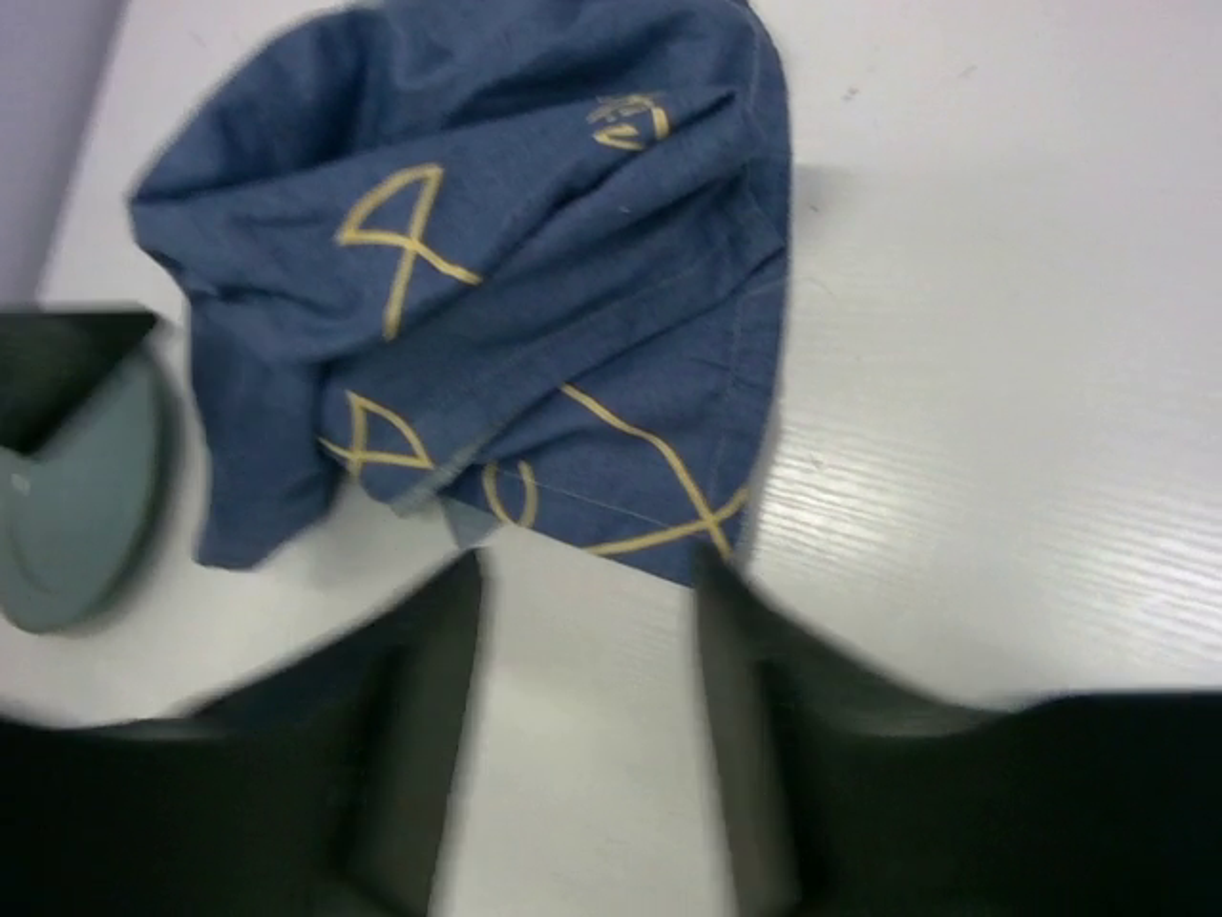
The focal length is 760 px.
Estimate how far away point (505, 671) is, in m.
0.343
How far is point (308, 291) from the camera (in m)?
0.281
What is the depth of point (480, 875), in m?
0.333
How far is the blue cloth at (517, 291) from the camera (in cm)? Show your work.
Physical size ≈ 23.4 cm
Endpoints: (184, 291), (785, 291)
Size in the image = 785 - 184 = 601 px
Depth = focal length * physical size / size in the image = 760 * 23.4 / 601 = 29.6 cm
